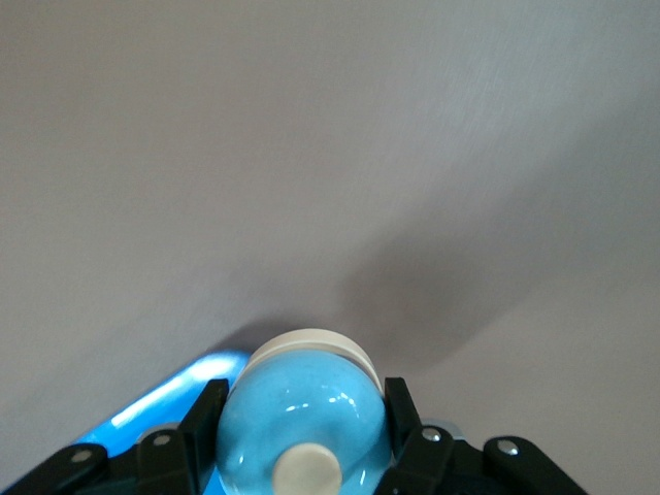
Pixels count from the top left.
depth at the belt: Belt not found
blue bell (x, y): (306, 438)
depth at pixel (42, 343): 25 centimetres
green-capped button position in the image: No green-capped button visible
